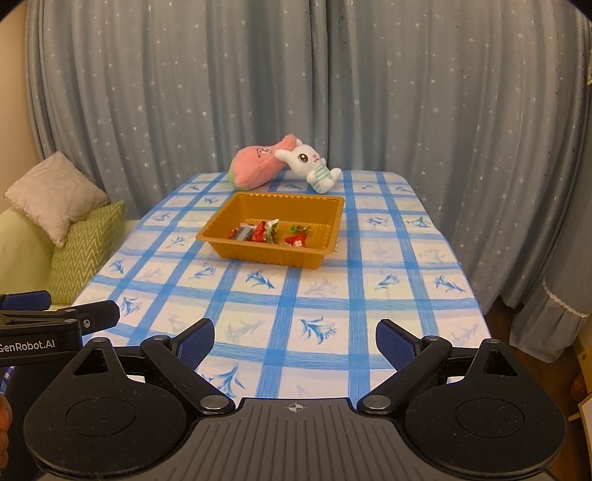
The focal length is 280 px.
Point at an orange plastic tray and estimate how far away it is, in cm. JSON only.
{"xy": [319, 212], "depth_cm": 63.5}
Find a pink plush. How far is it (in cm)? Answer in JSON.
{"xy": [254, 166], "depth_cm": 77.6}
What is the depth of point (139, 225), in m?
0.705
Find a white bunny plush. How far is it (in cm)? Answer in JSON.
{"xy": [305, 161], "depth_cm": 74.5}
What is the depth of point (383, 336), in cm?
12.0
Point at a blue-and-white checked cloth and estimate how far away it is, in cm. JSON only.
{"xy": [295, 333], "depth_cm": 40.5}
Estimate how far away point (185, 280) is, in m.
0.514
